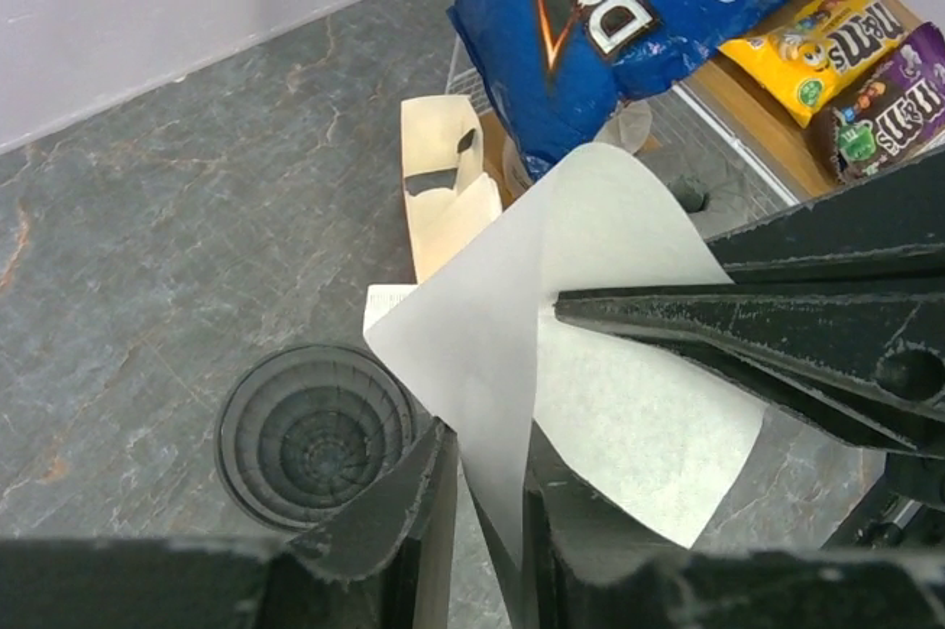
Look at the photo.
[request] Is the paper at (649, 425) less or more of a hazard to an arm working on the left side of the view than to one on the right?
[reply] Less.
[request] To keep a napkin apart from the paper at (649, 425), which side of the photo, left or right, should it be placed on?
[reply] Left.
